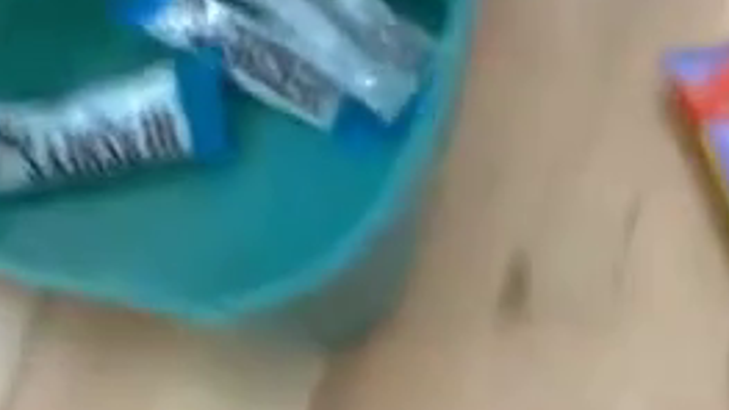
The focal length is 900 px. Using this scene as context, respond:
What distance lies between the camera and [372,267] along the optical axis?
0.679 feet

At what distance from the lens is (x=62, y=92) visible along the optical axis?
30.8cm

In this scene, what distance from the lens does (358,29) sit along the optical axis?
0.914 ft

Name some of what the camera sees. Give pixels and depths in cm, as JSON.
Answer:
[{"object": "teal bin", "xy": [78, 67], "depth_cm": 31.1}]

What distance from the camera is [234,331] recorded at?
264 millimetres

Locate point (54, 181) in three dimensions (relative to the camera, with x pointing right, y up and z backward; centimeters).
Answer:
(-9.7, 0.7, -28.4)

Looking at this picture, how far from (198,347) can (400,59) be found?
105 mm

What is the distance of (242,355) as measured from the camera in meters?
0.260

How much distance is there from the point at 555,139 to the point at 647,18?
5.1cm

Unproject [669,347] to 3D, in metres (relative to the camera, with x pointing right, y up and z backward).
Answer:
(0.083, -0.039, -0.241)

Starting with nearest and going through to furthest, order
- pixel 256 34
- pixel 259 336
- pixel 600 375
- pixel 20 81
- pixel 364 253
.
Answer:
1. pixel 364 253
2. pixel 600 375
3. pixel 259 336
4. pixel 256 34
5. pixel 20 81

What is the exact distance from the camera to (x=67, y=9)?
1.055 feet

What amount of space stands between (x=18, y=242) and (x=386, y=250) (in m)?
0.139

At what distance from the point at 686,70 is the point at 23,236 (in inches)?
8.19

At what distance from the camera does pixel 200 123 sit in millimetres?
278

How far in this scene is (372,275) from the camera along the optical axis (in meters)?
0.215

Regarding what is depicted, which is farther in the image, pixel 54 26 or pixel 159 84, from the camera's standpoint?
pixel 54 26

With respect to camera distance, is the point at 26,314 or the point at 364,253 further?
the point at 26,314
